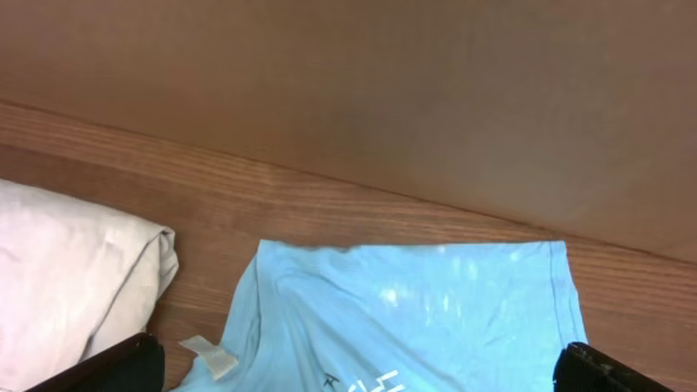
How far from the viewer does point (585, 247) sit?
1.489 ft

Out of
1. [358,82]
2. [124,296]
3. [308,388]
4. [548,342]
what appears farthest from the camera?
[548,342]

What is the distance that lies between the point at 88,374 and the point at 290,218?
367mm

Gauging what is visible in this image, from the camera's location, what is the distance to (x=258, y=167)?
18.08 inches

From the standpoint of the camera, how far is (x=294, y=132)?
379 millimetres

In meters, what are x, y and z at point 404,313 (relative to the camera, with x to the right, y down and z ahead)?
(0.055, 0.116, 0.406)

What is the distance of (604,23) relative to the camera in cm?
19.9

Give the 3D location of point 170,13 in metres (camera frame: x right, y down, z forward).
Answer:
(-0.113, -0.116, 0.269)

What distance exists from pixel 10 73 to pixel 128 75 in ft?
0.458

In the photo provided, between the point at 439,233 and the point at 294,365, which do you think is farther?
the point at 439,233

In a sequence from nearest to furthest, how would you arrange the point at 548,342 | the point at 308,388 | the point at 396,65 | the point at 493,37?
the point at 493,37 → the point at 396,65 → the point at 308,388 → the point at 548,342

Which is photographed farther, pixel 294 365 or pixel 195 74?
pixel 294 365

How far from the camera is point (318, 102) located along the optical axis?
1.069ft

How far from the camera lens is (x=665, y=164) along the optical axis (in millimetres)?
292

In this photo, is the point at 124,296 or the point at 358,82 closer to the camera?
the point at 358,82

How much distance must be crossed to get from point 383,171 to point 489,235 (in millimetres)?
143

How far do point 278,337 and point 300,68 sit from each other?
240 mm

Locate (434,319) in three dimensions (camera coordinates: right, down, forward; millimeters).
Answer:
(86, 123, 406)

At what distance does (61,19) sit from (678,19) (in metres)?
0.375

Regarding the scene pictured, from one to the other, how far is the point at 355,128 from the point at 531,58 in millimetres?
153

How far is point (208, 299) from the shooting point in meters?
0.398

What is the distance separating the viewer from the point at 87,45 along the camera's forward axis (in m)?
0.326

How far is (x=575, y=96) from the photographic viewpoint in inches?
9.85
